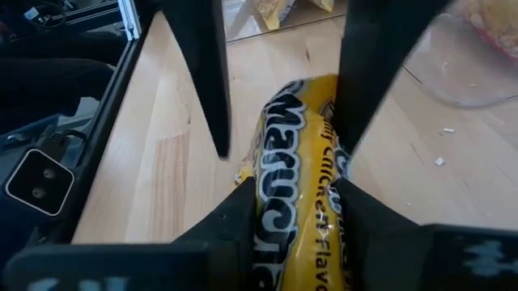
Prompt: Can you tell me the distance from the gripper's fingers to the crinkly yellow Maruchan ramen packet at (295, 160) in cm? Just the number.
Response: 3.0

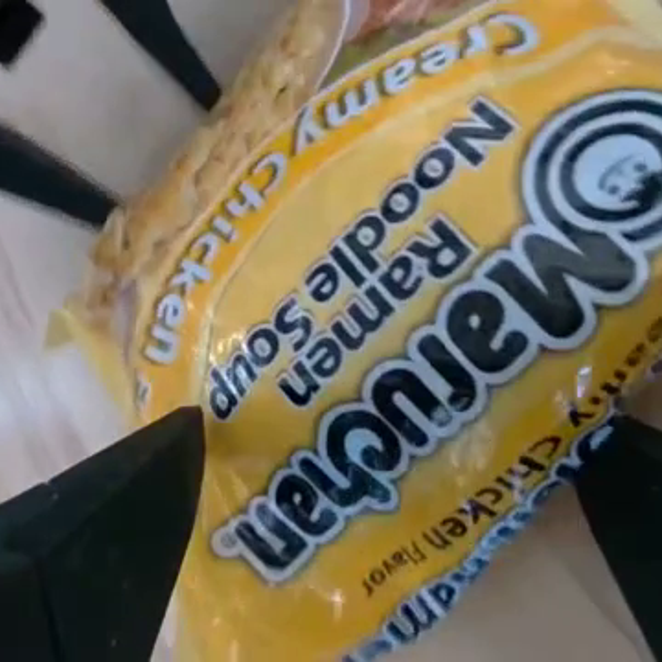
Prompt: Can you tell me the distance from the gripper's fingers to the crinkly yellow Maruchan ramen packet in cm? Just the number.
Response: 4.8

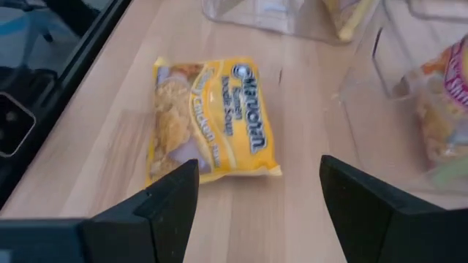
Prompt: Can you tell me the distance from the gripper's fingers to the crinkly yellow Maruchan ramen packet at (213, 128) in cm? Just the number.
Response: 9.8

